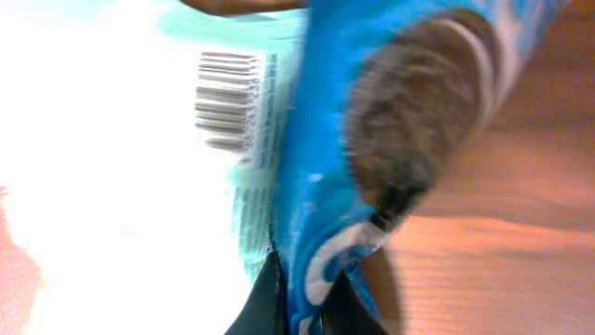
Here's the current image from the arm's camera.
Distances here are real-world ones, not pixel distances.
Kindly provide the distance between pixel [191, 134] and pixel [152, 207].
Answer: 3.6 centimetres
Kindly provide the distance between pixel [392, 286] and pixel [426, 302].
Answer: 1.7 centimetres
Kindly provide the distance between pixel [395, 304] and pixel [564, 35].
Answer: 10.5 centimetres
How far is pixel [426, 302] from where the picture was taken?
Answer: 12.2 centimetres
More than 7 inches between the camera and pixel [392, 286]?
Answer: no
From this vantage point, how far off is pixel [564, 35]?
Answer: 8.0 centimetres
